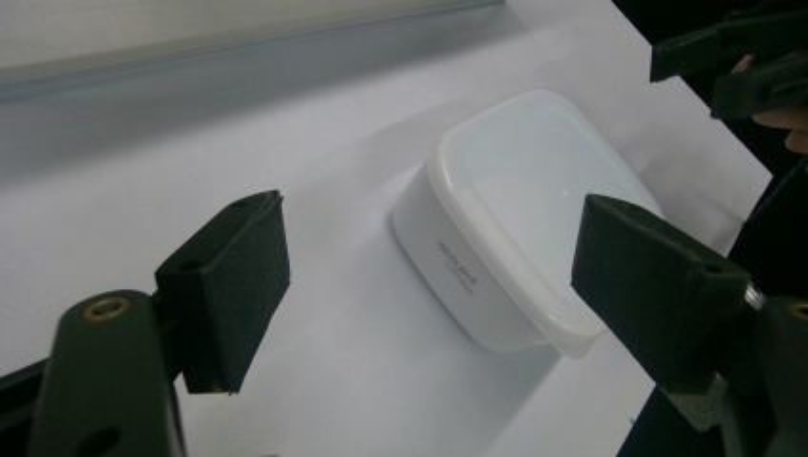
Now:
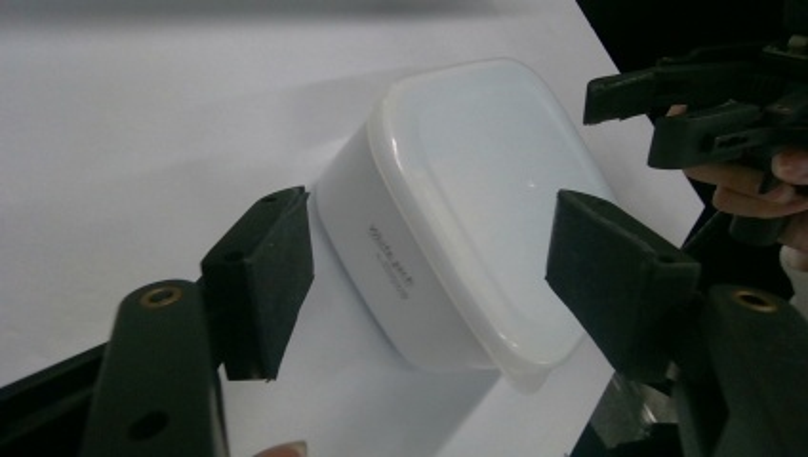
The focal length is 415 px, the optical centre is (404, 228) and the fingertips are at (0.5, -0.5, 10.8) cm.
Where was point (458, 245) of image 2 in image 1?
[506, 249]
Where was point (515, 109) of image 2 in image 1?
[546, 130]
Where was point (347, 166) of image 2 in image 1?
[414, 197]
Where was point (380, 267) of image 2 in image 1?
[449, 272]
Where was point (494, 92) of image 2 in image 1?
[527, 119]
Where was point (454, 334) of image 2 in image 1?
[514, 319]
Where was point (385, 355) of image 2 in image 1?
[462, 342]
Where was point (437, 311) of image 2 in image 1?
[498, 302]
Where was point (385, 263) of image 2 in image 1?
[453, 269]
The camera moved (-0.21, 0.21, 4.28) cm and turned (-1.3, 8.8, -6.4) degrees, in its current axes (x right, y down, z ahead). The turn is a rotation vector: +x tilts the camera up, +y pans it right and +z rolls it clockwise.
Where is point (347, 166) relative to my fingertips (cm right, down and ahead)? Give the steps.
Same point in image 1: (414, 197)
Lens distortion: small
Corrected for the turn = (414, 197) rotated by (1.3, -8.8, 6.4) degrees = (354, 185)
Disparity in y = 185 − 166 = 19 px
Pixels from centre = 185 − 228 = -43 px
Depth = (focal length × move down − pixels from centre × move ahead) / disparity = (415 × 0.21 − (-43) × 4.28) / 19 = (87.15 − (-184.04)) / 19 = 271.19 / 19 = 14.3 cm
Right of the camera = (x − centre x) × depth / focal length = (347 − 404) × 14.3 / 415 = -2.0 cm
Down from the camera = (y − centre y) × depth / focal length = (166 − 228) × 14.3 / 415 = -2.1 cm
Offset = (right, down, depth) − fingertips = (-2.0, -2.1, 14.3) − (0.5, -0.5, 10.8) = (-2.5, -1.6, 3.5) cm
If I closed now, would that point be between the fingertips? no
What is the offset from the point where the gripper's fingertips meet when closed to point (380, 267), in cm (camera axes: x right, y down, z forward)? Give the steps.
Same point in image 1: (449, 272)
Lens distortion: small
Corrected for the turn = (449, 272) rotated by (1.3, -8.8, 6.4) degrees = (381, 264)
Disparity in y = 264 − 267 = -3 px, too small to triangulate
Depth ≈ 15.7 cm
Right of the camera = (x − centre x) × depth / focal length = (380 − 404) × 15.7 / 415 = -0.9 cm
Down from the camera = (y − centre y) × depth / focal length = (267 − 228) × 15.7 / 415 = 1.5 cm
Offset = (right, down, depth) − fingertips = (-0.9, 1.5, 15.7) − (0.5, -0.5, 10.8) = (-1.4, 2.0, 4.9) cm
If I closed now, would that point be between the fingertips? no
